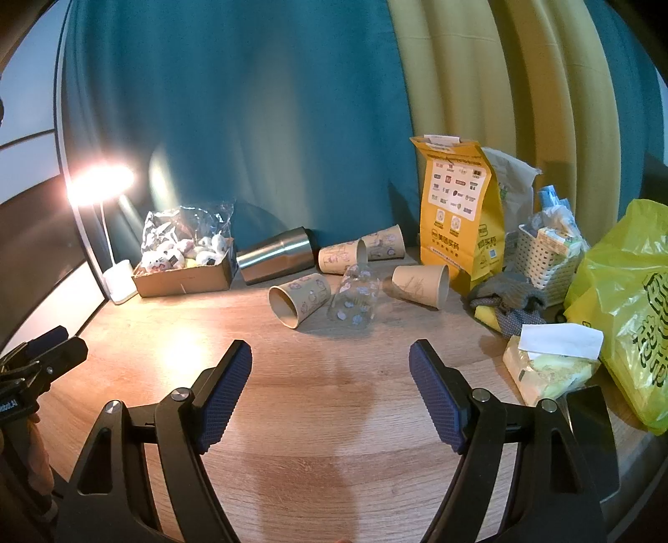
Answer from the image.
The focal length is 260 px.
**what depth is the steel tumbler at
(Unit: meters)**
about 0.500 m

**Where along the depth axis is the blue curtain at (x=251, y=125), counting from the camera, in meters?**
about 0.443 m

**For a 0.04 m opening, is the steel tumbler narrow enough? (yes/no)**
no

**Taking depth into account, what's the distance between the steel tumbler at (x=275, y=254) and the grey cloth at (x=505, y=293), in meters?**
about 0.412 m

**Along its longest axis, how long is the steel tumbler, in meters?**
about 0.149 m

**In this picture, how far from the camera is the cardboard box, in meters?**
about 0.482 m

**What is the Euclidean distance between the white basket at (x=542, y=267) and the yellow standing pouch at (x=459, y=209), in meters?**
about 0.166 m

